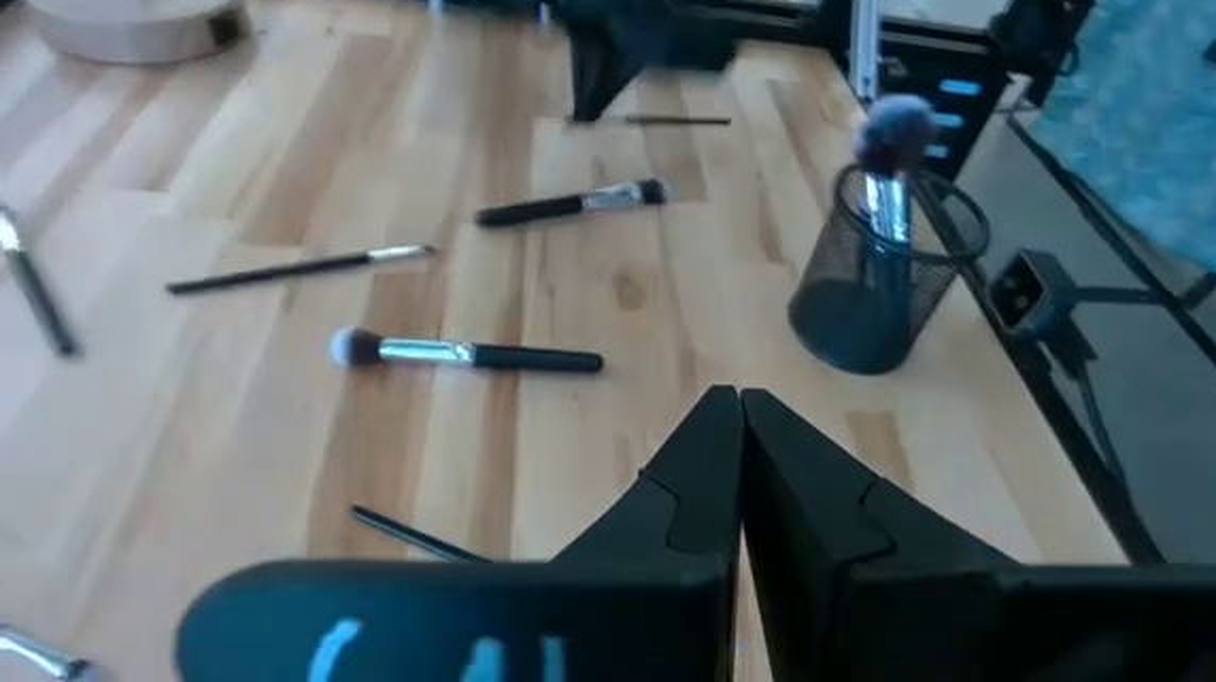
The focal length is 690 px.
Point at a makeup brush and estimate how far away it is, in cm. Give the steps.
Pixel: (362, 349)
Endpoints: (330, 346), (593, 353)
Span in the image = sqrt((593 - 330)^2 + (353 - 346)^2) = 263 px
Real span ≈ 13.6 cm
Distance = focal length * real span / span in the image = 690 * 13.6 / 263 = 35.7 cm
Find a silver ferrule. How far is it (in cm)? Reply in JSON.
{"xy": [432, 351], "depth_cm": 36.7}
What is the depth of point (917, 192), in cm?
39.9
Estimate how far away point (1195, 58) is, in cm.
210.0
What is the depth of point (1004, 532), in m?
0.358
